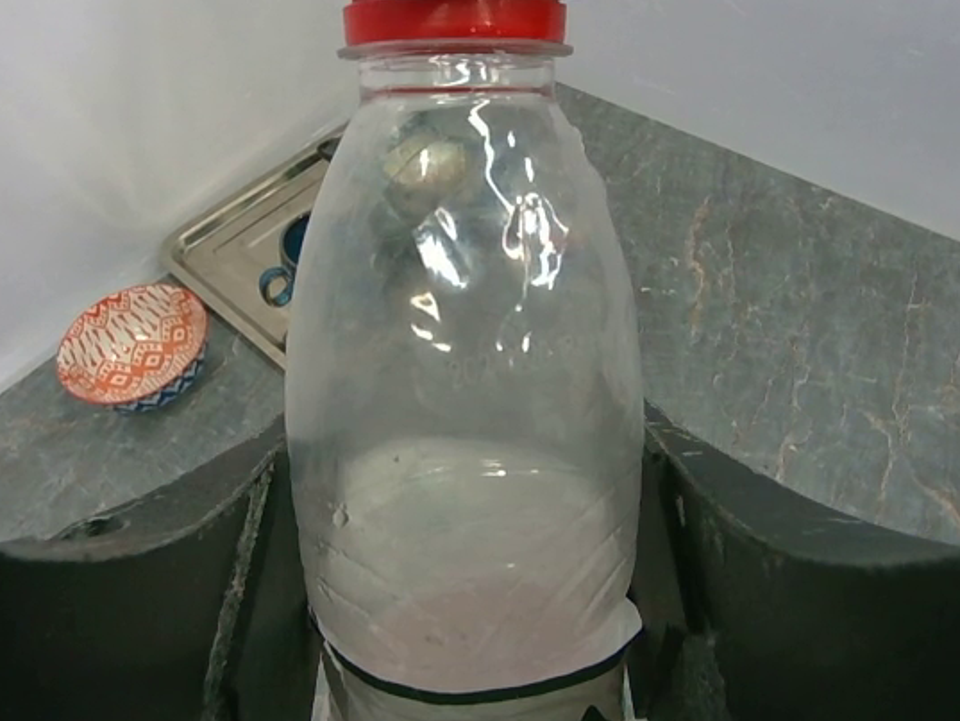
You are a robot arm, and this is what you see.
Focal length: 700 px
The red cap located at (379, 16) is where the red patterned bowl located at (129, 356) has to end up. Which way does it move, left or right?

Right

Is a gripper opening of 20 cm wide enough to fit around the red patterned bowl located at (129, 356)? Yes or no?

Yes

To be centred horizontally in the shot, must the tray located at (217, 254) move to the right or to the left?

Right

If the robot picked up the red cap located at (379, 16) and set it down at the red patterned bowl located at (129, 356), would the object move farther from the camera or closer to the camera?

Farther

